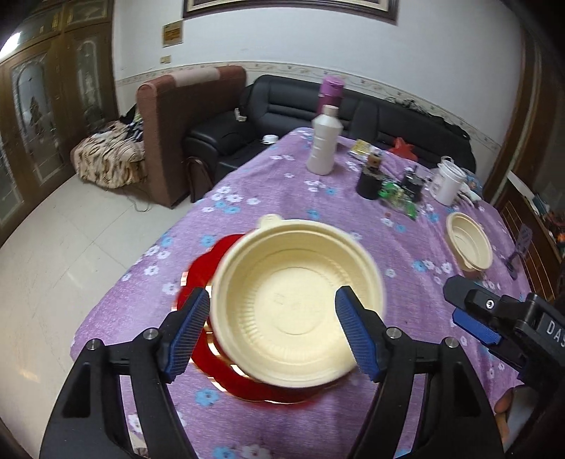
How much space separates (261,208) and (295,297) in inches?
7.64

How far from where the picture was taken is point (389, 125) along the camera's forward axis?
47.59 inches

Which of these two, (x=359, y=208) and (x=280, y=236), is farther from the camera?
(x=359, y=208)

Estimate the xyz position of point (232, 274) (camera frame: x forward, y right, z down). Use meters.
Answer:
(0.186, -0.034, 0.037)

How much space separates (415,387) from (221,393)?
230 millimetres

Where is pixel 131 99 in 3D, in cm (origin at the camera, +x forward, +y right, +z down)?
(207.4, -189.5, -177.6)

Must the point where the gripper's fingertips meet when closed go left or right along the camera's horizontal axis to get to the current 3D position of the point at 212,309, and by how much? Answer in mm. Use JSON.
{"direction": "left", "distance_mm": 48}

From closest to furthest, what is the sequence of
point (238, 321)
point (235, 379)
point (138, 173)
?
1. point (235, 379)
2. point (238, 321)
3. point (138, 173)

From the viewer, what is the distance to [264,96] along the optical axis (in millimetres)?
1394

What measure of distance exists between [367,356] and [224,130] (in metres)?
1.45

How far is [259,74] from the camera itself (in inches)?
59.50

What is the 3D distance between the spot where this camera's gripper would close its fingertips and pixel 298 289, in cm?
8.4

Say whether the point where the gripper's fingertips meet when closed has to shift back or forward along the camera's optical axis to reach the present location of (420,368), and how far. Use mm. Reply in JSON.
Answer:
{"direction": "back", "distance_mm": 73}

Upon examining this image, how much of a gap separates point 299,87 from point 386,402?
5.560 ft

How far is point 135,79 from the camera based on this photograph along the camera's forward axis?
185.1 centimetres

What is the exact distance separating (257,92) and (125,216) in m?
1.37

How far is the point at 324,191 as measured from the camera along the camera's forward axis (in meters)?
0.44

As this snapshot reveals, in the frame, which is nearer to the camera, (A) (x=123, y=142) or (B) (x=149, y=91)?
(B) (x=149, y=91)

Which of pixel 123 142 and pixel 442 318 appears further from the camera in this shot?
pixel 123 142

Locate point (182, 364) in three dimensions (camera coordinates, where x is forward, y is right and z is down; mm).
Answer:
(69, -36, 53)

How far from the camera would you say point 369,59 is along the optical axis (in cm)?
112.6

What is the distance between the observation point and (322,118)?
0.41 metres

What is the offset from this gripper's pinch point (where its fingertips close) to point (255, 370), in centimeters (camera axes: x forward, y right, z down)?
(1.2, -1.3, 7.2)

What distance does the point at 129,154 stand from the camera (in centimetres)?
113.6

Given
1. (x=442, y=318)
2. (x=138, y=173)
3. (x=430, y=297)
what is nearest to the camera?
(x=442, y=318)

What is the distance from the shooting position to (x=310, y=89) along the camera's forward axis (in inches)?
51.59

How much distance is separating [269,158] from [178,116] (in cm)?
97.7
